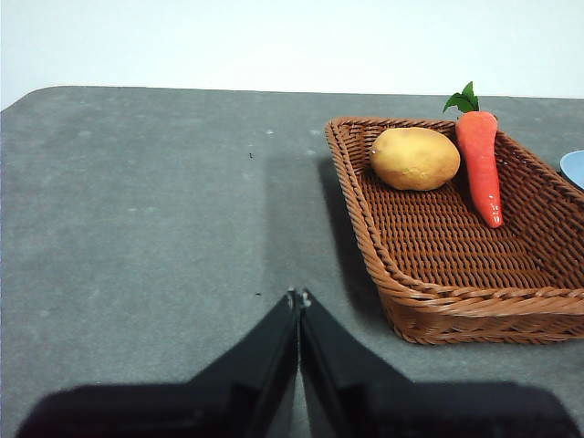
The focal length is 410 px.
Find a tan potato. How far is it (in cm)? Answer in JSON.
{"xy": [412, 159], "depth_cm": 38.8}
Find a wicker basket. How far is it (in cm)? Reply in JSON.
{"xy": [422, 251], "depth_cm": 34.1}
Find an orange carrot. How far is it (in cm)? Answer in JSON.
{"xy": [475, 125], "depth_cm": 42.3}
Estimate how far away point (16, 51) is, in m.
0.634
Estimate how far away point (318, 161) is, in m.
0.492
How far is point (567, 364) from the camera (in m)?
0.265
